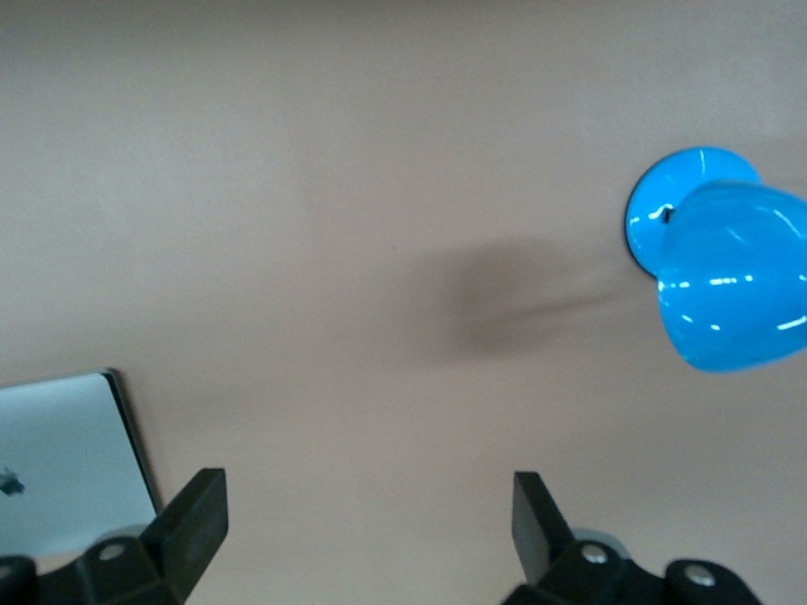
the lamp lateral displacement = 19.4 centimeters right.
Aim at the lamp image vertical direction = Up.
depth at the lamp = 28.2 centimeters.
